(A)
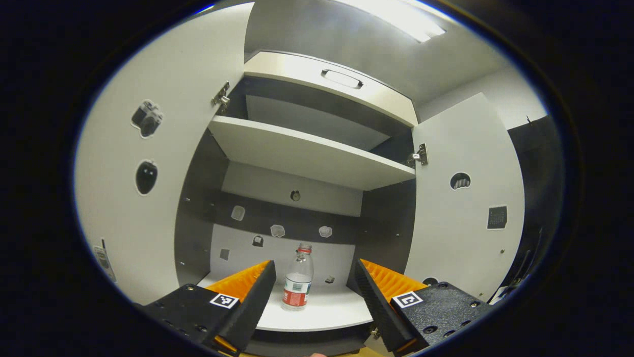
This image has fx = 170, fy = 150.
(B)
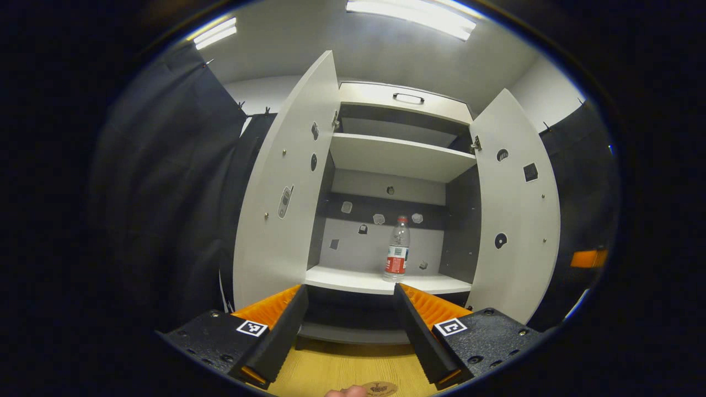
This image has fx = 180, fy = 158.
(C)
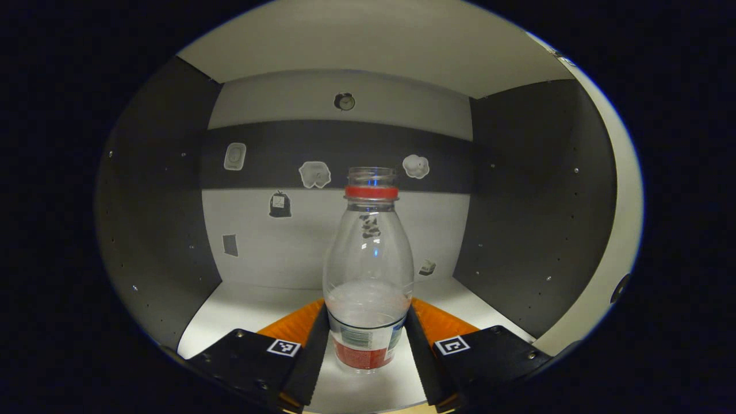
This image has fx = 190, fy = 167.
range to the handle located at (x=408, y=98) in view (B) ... 0.486 m
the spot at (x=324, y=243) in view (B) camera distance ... 0.652 m
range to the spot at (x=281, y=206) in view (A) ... 0.491 m
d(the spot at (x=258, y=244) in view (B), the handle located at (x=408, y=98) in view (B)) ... 0.628 m
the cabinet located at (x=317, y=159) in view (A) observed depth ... 0.371 m
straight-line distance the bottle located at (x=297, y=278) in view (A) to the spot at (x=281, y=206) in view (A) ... 0.260 m
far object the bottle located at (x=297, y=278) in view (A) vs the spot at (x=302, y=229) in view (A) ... the spot at (x=302, y=229) in view (A)
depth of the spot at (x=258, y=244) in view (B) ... 0.183 m
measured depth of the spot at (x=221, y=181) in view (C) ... 0.220 m
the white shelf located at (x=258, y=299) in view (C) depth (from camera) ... 0.240 m
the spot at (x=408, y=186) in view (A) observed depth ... 0.361 m
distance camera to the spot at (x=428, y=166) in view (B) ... 0.566 m
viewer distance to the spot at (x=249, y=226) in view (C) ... 0.248 m
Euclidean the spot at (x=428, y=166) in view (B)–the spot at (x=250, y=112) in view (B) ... 1.325 m
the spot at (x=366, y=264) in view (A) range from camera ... 0.125 m
